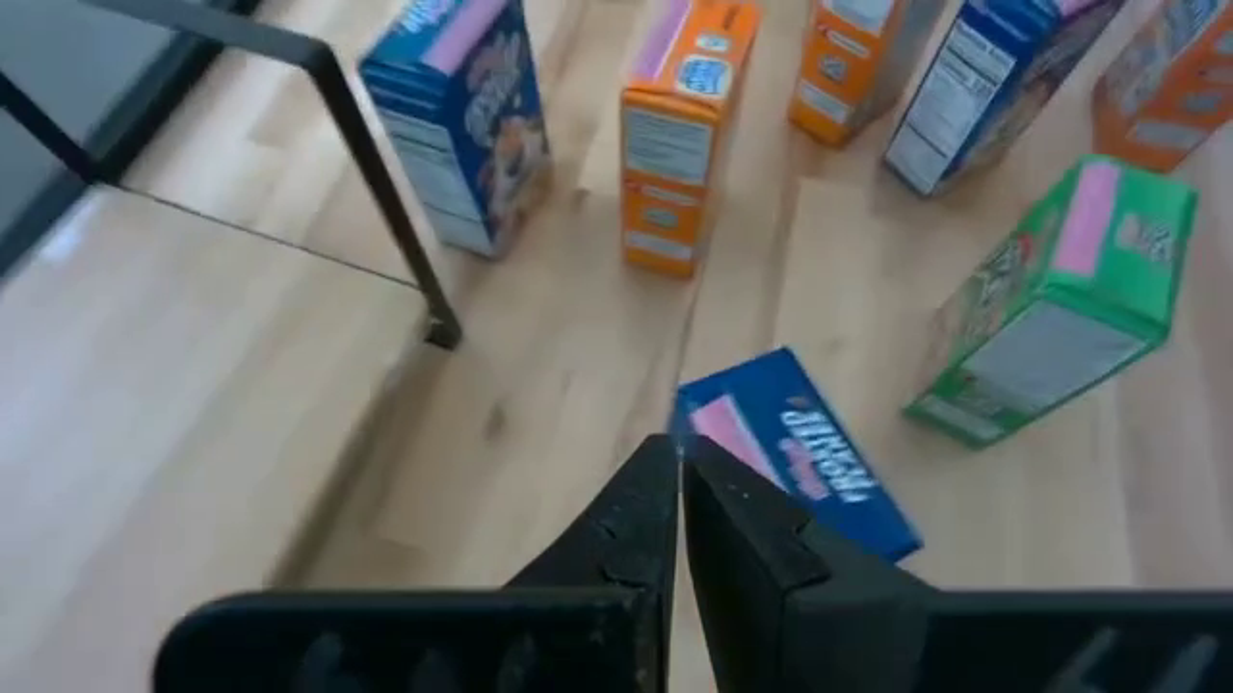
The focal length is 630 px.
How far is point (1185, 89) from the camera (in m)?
0.34
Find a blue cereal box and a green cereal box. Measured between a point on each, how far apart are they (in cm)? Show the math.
Blue cereal box: pixel (447, 70), depth: about 25.0 cm
Green cereal box: pixel (1060, 310), depth: about 21.2 cm
Offset across the image: about 24.2 cm
Depth offset = 25.0 - 21.2 = 3.8 cm
Straight-line distance = sqrt(offset across the image^2 + depth offset^2) = sqrt(24.2^2 + 3.8^2) = 24.5 cm
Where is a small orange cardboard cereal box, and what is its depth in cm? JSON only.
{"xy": [867, 35], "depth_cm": 32.7}
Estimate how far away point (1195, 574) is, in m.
0.28
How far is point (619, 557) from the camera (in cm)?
6.4
